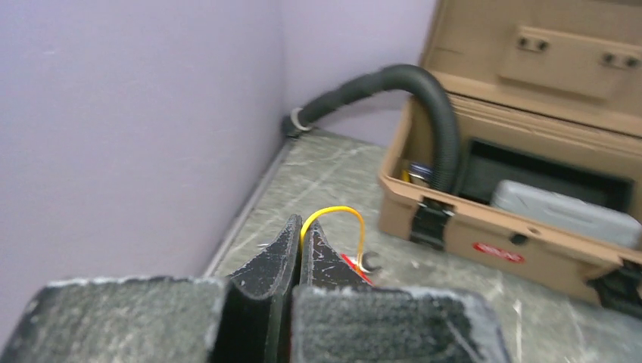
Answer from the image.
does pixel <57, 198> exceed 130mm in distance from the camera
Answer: Yes.
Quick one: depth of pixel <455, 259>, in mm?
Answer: 598mm.
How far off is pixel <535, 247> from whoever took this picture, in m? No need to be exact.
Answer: 0.48m.
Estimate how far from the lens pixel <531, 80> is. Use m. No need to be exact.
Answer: 0.55m.
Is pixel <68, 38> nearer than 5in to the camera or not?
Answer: No.
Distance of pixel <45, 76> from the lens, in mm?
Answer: 267mm.
